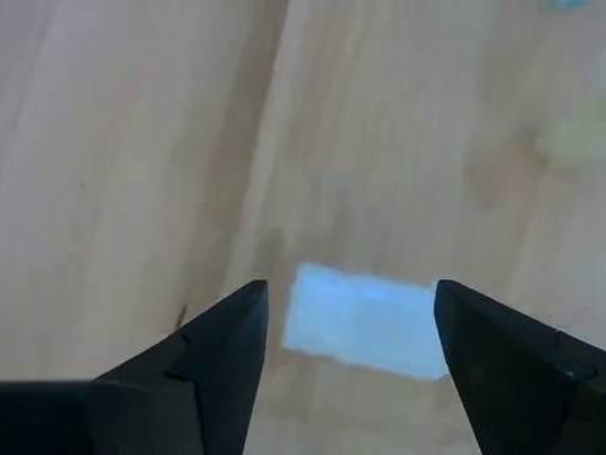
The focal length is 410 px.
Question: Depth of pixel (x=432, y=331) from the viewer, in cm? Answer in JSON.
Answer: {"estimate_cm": 15}

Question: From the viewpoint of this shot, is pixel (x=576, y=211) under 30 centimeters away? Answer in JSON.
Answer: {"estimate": true}

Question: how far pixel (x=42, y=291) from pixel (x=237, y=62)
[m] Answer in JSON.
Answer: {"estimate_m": 0.15}

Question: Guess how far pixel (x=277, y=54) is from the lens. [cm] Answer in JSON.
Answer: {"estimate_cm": 18}

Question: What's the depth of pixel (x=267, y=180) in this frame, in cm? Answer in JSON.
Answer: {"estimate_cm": 17}

